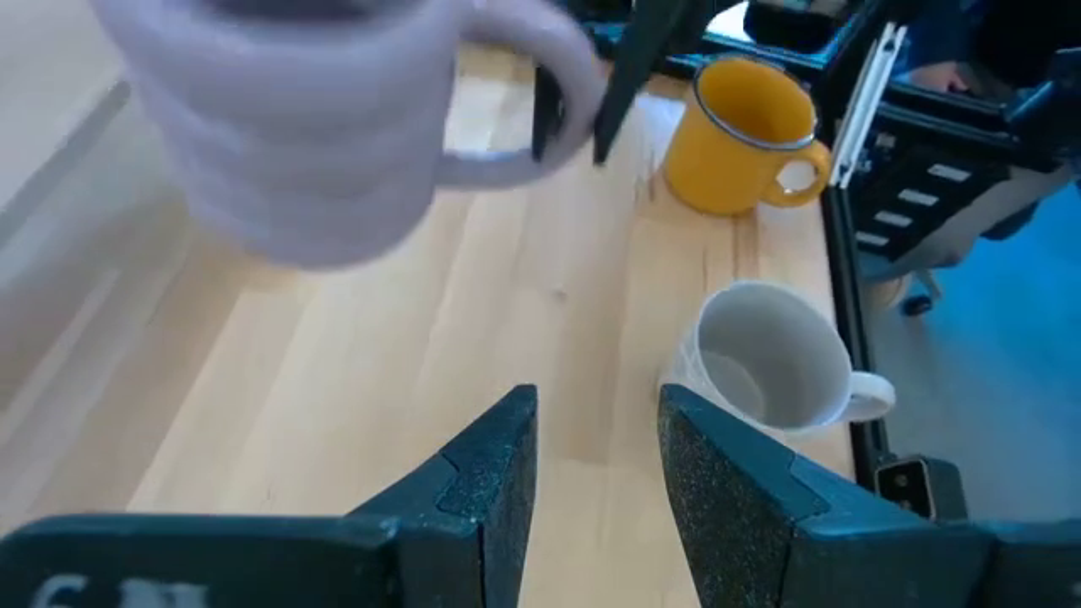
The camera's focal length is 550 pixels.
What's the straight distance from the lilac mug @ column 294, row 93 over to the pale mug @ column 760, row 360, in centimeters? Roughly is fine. 36 centimeters
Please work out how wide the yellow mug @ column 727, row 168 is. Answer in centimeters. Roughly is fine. 13 centimeters
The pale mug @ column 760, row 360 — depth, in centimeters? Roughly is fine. 40 centimeters
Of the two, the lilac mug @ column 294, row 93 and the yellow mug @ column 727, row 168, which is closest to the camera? the lilac mug
